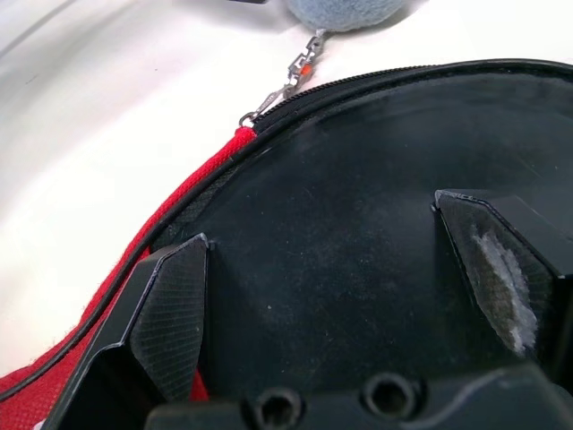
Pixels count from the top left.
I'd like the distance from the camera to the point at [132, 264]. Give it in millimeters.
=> Close to 102 millimeters.
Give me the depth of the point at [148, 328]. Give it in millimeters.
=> Its depth is about 65 millimeters.
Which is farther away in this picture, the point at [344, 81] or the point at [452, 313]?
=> The point at [344, 81] sits farther back.
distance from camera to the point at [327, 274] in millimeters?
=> About 97 millimeters.
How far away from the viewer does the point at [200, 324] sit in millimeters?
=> I'd say 87 millimeters.
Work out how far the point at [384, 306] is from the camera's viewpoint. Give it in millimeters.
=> Close to 90 millimeters.
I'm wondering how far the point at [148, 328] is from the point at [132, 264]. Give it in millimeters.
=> They're about 42 millimeters apart.
